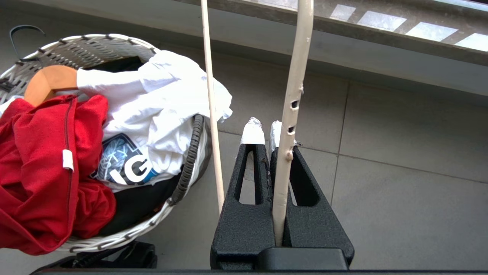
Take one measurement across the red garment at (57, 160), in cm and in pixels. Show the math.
Real size ≈ 21.5 cm
Edge pixels: (57, 97), (57, 247)
Size in pixels = 247 − 97 = 150 px
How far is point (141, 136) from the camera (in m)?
0.396
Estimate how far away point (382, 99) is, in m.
0.737
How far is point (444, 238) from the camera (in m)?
0.693
